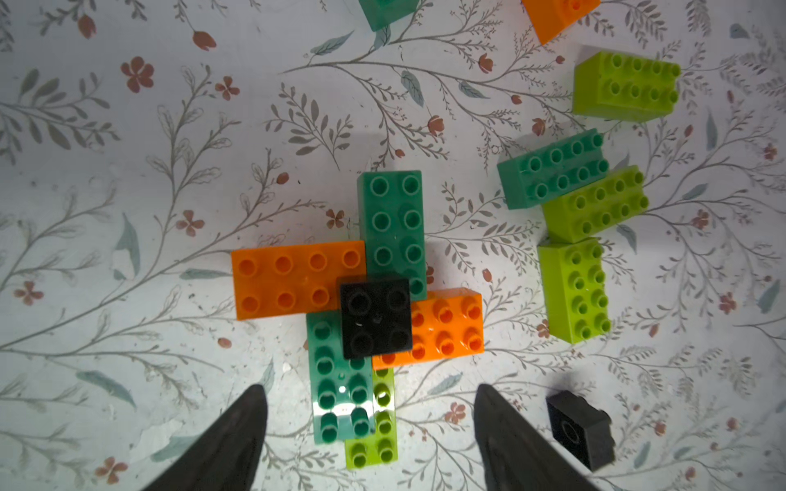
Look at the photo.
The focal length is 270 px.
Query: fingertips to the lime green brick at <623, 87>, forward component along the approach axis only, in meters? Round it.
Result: Approximately 0.14 m
